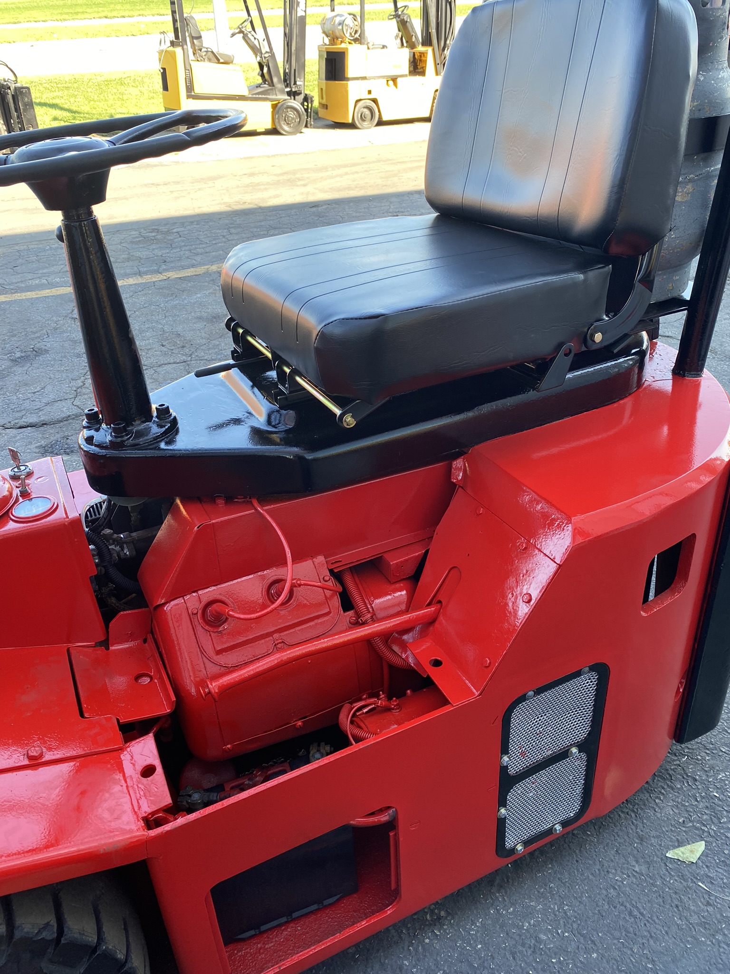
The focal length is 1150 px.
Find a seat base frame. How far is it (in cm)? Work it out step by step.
Pixel: (336, 454)
Endpoints: (87, 465), (639, 384)
Size in pixels = sqrt((639 - 87)^2 + (465 - 384)^2) = 558 px
Physical size ≈ 70.6 cm
Distance from the camera = focal length * physical size / size in pixels = 1150 * 70.6 / 558 = 145.5 cm
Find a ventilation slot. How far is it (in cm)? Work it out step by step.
Pixel: (549, 757)
Endpoints: (512, 854), (584, 667)
Size in pixels = sqrt((584 - 512)^2 + (854 - 667)^2) = 200 px
Physical size ≈ 26.1 cm
Distance from the camera = focal length * physical size / size in pixels = 1150 * 26.1 / 200 = 150.1 cm
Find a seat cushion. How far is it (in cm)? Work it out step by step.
Pixel: (411, 300)
Endpoints: (227, 303), (603, 297)
Size in pixels = sqrt((603 - 227)^2 + (303 - 297)^2) = 376 px
Physical size ≈ 45.8 cm
Distance from the camera = focal length * physical size / size in pixels = 1150 * 45.8 / 376 = 140.1 cm
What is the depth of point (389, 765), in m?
1.350
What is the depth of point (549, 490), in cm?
140.3
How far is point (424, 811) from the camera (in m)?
1.405
